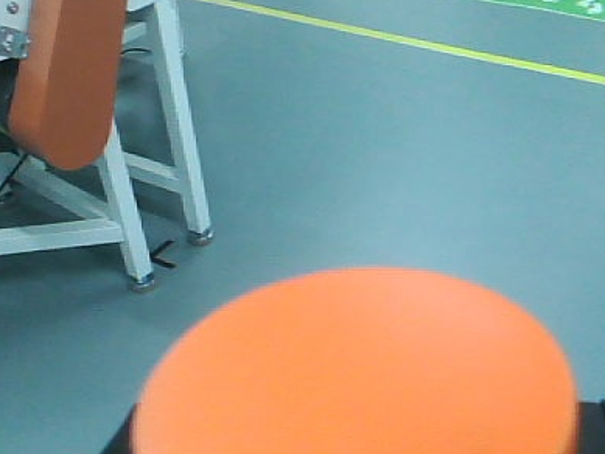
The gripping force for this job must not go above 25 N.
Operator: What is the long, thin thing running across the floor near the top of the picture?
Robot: It is a yellow line marked on the floor.
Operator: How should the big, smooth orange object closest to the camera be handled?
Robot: Hold it steadily with a gentle, even grip so that its rounded surface doesn't slip or get scratched.
Operator: What's the range from the camera to the spot at 238,28?
Robot: The camera is 9.8 ft from the spot at 238,28.
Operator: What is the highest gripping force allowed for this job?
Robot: 25 N
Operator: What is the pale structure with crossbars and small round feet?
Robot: It is the legged metal frame of a stand or machine.
